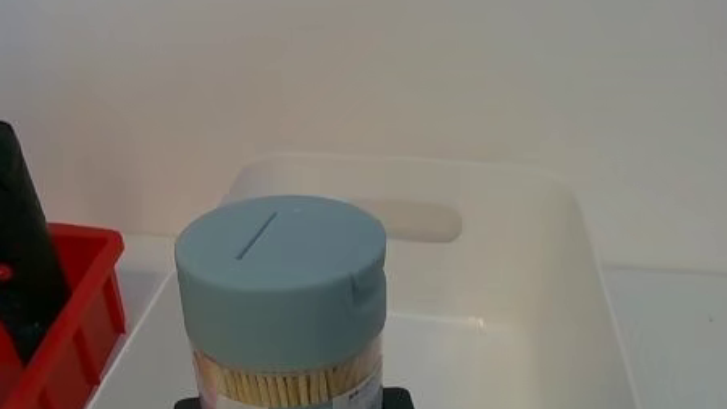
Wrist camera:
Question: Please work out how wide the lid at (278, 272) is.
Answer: 42 millimeters.

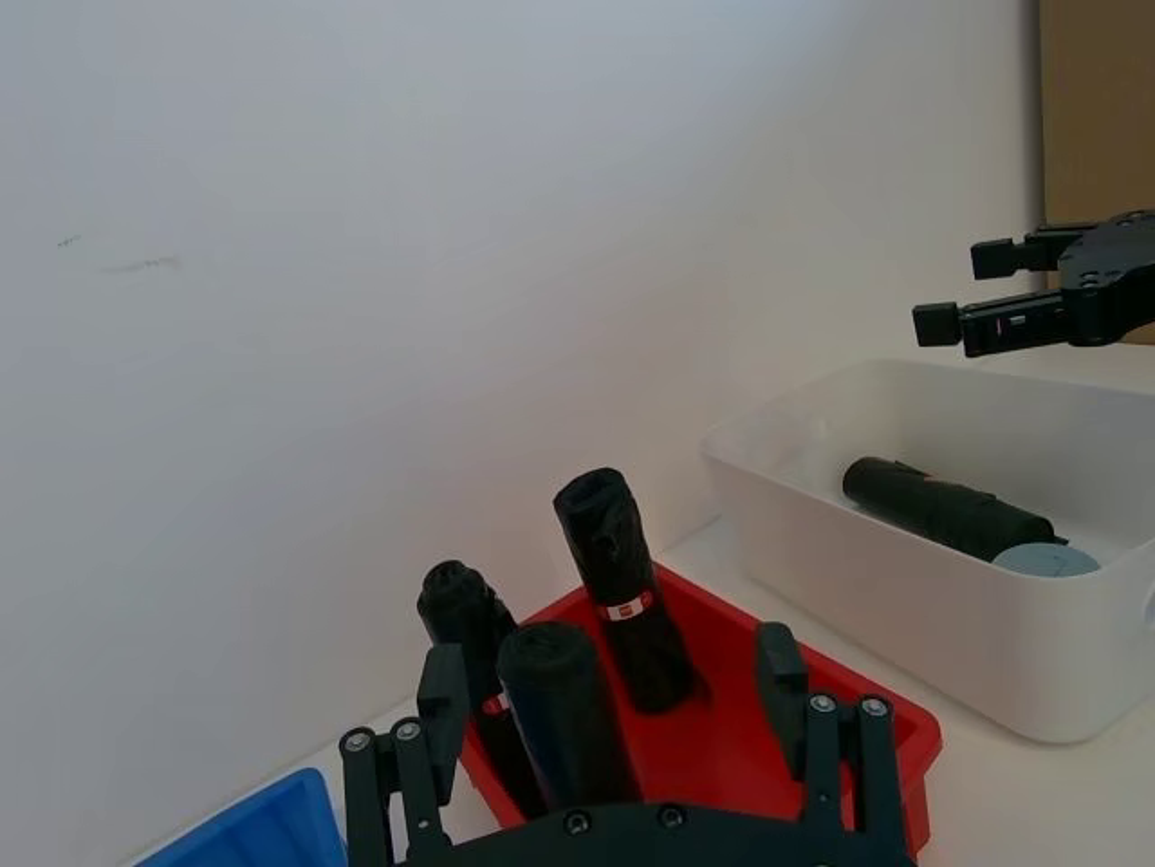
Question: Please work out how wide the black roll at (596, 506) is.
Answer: 38 millimeters.

